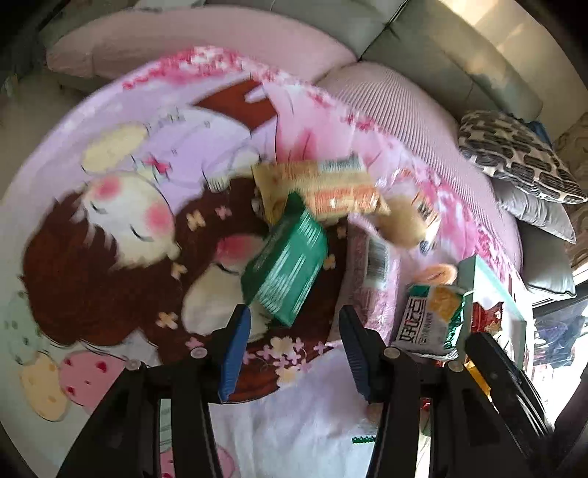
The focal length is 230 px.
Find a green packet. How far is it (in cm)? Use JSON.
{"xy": [278, 278], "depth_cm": 13.0}
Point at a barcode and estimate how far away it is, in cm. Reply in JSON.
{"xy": [376, 267], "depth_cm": 15.8}
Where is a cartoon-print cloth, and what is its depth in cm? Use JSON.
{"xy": [133, 226], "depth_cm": 13.5}
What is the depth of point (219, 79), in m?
0.210
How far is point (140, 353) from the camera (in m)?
0.114
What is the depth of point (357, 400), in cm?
15.2
